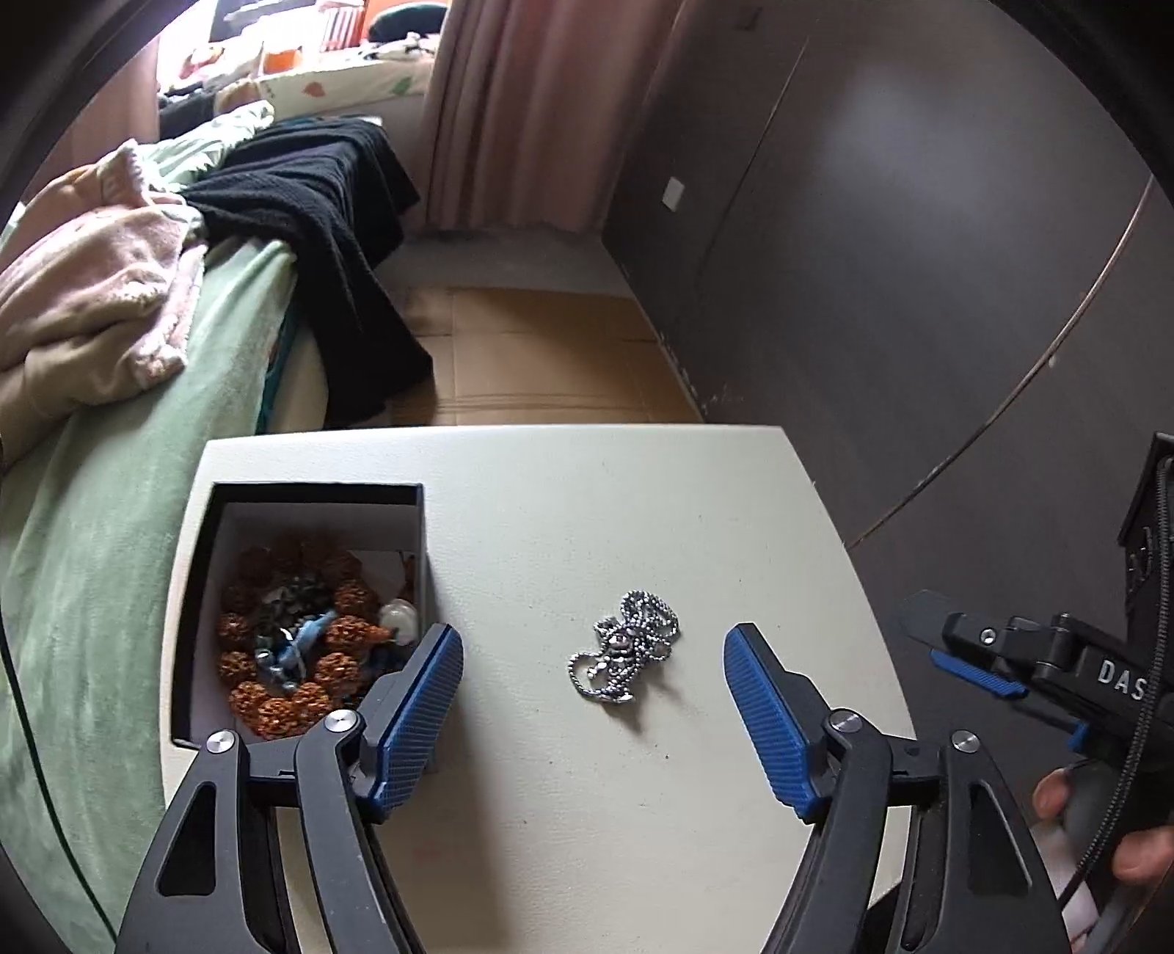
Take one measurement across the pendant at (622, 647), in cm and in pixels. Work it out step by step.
Physical size ≈ 3.4 cm
Endpoints: (594, 624), (646, 667)
Apparent size = √((646 - 594)² + (667 - 624)²) = 67 px
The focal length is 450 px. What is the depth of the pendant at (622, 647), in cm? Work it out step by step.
Distance from the camera = focal length · physical size / apparent size = 450 · 3.4 / 67 = 22.8 cm
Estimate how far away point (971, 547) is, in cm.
44.2
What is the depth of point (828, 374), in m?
0.670
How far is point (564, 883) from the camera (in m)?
0.150
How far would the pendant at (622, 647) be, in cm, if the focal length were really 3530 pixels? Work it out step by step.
Distance from the camera = focal length · physical size / apparent size = 3530 · 3.4 / 67 = 179.1 cm
